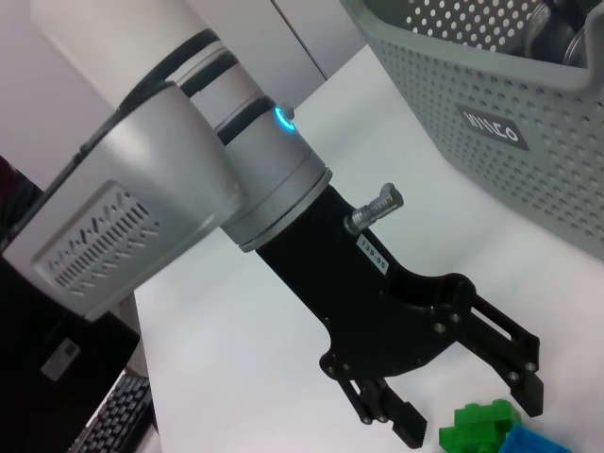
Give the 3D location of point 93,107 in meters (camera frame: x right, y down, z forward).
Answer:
(-0.265, -0.153, 0.716)

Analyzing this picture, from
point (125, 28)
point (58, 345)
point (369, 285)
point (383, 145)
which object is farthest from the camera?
point (58, 345)

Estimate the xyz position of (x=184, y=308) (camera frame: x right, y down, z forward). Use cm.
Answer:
(-12.4, 7.8, 57.7)

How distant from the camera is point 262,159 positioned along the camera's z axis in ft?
0.730

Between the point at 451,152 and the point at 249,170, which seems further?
the point at 451,152

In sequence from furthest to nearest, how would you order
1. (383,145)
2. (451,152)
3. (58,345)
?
(58,345)
(383,145)
(451,152)

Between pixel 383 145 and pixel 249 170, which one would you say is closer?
pixel 249 170

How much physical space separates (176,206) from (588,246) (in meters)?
0.247

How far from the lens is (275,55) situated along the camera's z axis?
754 millimetres

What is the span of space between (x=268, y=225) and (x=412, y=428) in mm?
140

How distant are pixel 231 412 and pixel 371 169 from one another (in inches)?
9.84

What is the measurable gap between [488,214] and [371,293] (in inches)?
7.69

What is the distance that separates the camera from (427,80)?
1.106 feet

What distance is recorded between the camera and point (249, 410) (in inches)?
16.88

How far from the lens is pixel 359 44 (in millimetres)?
786

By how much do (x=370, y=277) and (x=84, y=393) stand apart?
0.632 metres

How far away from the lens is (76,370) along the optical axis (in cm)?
74.3

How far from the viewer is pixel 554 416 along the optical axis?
0.959 ft

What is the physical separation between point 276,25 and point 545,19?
0.415 metres

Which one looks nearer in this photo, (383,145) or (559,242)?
(559,242)

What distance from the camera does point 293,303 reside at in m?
0.478

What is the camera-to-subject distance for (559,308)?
330 millimetres

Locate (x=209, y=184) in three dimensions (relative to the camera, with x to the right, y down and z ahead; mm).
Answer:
(-32, -15, 187)
